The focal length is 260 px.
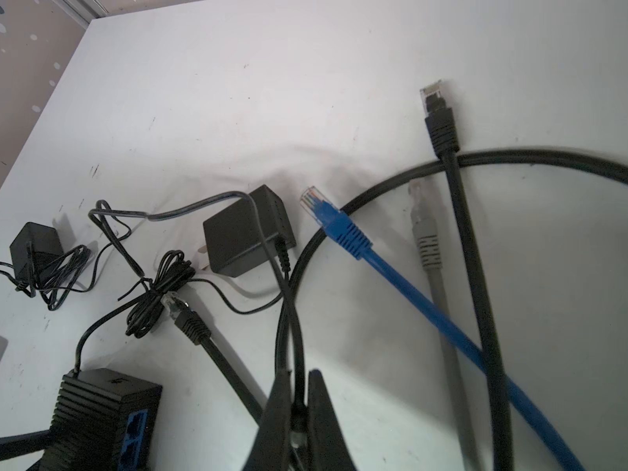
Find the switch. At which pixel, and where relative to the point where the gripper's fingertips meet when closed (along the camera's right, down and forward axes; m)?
[99,404], offset (-0.128, 0.049, 0.064)

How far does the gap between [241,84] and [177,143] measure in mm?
79

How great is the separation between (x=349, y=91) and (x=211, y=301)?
0.545 ft

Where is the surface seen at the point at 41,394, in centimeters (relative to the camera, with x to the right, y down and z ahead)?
(-23.8, 13.0, 21.8)

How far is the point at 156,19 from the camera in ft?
1.063

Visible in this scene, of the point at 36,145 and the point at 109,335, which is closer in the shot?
the point at 109,335

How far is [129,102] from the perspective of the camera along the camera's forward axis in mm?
293

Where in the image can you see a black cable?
(534, 157)

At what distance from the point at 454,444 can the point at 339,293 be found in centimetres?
7.7

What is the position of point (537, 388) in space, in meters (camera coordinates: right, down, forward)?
(0.089, 0.057, 0.112)

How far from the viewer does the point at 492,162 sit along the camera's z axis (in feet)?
0.449

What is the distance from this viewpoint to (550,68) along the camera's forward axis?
14.2cm

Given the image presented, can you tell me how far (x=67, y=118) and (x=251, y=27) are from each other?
304 millimetres

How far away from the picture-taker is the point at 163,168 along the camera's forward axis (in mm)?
237

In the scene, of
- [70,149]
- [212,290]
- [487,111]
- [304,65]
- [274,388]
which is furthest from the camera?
[70,149]

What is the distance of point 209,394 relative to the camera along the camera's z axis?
0.532 ft

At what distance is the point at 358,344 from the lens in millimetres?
140

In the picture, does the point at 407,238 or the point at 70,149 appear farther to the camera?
the point at 70,149

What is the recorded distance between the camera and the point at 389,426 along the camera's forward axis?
12.6 cm
